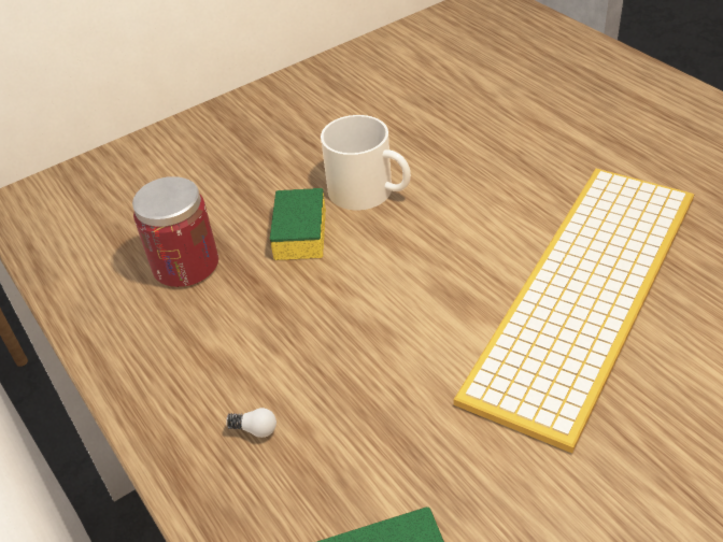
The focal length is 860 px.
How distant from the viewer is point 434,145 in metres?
1.240

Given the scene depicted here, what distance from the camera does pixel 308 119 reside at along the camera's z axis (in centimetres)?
131.3

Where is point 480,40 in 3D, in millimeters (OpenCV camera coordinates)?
(200, -388, 1444)

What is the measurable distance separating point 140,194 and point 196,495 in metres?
0.372

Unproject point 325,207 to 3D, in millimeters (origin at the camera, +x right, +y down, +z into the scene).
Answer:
(-48, -86, 1148)

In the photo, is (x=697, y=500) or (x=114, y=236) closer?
(x=697, y=500)

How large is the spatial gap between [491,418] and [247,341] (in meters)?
0.295

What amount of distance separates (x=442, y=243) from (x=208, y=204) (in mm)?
333

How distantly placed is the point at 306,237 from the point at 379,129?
0.629 ft

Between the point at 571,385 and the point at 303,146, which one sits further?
the point at 303,146

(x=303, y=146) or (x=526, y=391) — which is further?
(x=303, y=146)

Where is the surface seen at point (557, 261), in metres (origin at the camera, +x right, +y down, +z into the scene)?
(0.235, -0.011, 1.027)

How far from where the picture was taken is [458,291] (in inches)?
40.39

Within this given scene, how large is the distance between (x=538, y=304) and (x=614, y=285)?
0.093 meters

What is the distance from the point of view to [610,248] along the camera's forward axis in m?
1.035

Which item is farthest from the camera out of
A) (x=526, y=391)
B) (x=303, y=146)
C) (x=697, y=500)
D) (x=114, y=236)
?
(x=303, y=146)

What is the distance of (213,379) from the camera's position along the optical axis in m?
0.957

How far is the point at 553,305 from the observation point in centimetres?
97.5

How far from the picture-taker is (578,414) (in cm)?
87.0

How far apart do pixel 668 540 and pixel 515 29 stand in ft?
3.099

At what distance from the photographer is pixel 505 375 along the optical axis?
909 mm

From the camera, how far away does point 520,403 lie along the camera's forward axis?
88.5cm

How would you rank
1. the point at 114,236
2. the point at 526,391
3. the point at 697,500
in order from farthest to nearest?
the point at 114,236 > the point at 526,391 > the point at 697,500
